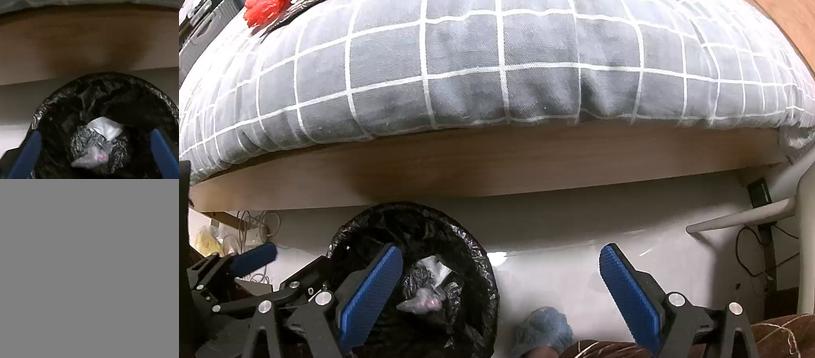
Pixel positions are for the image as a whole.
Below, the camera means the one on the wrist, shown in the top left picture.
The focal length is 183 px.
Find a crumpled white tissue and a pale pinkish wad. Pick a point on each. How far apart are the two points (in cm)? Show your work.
Crumpled white tissue: at (107, 129), depth ~ 42.1 cm
Pale pinkish wad: at (92, 159), depth ~ 40.1 cm
Gap in the image plane ~ 7.5 cm
Depth gap = 42.1 - 40.1 = 2.0 cm
Distance = sqrt(gap in the image plane**2 + depth gap**2) = sqrt(7.5**2 + 2.0**2) = 7.8 cm
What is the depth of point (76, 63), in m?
0.25
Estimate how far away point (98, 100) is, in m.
0.36
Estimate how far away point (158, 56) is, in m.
0.26
